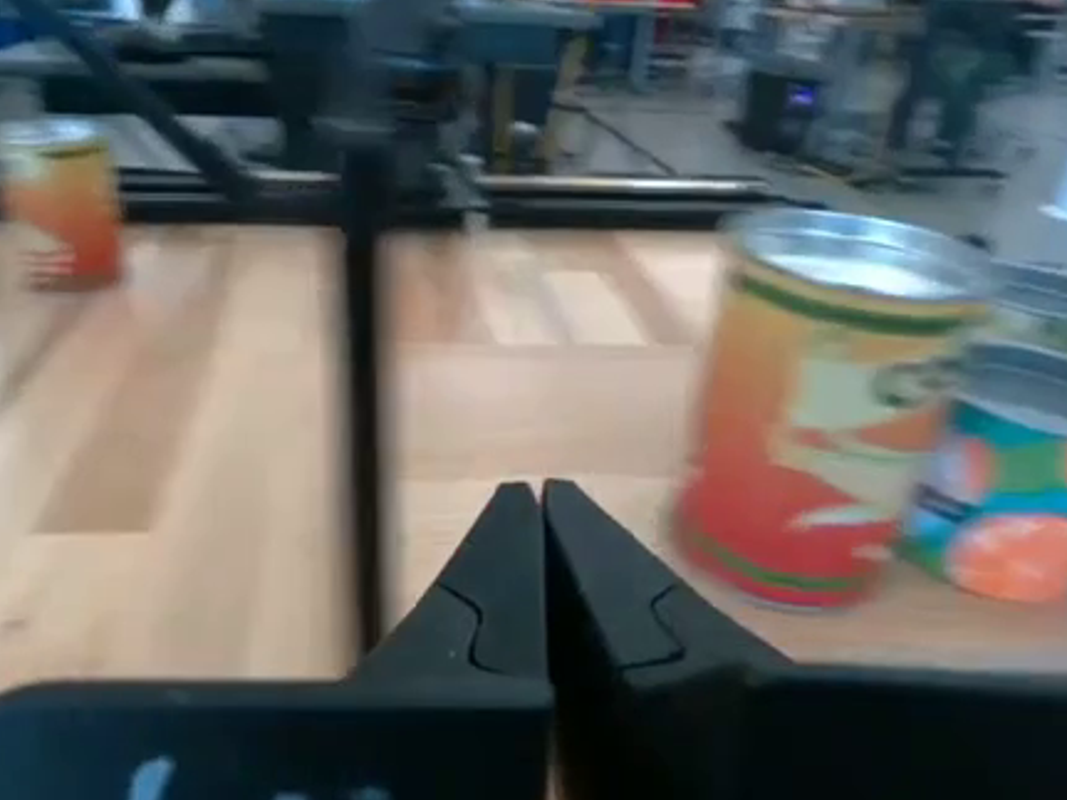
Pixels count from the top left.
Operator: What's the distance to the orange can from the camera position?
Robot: 20.3 cm
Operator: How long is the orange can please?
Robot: 11.4 cm
